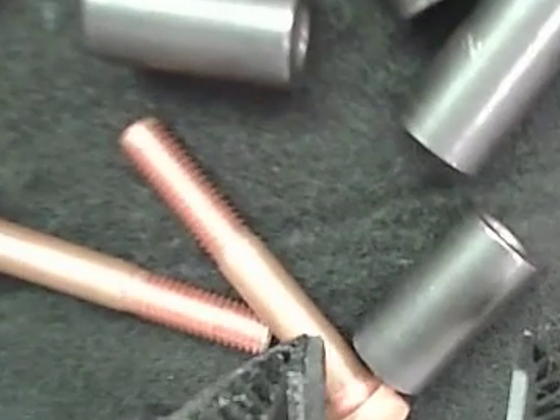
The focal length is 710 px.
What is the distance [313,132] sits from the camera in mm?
153

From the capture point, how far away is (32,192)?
17.4 centimetres

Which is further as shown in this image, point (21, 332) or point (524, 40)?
point (21, 332)

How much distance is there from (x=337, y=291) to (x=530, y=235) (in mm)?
44

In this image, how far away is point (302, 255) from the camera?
161mm

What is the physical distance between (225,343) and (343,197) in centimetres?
4.3

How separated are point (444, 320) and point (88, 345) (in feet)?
0.299

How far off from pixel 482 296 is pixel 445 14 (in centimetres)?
5.6

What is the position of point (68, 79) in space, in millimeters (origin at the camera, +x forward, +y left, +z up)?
(164, 46, 29)

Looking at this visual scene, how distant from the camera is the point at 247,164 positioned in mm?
158

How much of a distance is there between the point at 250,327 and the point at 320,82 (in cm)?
5.5

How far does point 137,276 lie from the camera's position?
6.37 inches

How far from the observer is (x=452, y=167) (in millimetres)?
147

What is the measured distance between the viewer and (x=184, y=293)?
0.527 ft

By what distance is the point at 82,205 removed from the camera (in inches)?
6.76

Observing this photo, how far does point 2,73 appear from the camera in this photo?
16.8 cm

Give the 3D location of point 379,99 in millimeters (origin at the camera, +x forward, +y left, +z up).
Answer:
(147, -21, 23)

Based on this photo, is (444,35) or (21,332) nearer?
(444,35)

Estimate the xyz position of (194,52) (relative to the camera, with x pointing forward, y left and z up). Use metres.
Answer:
(0.140, 0.016, 0.030)
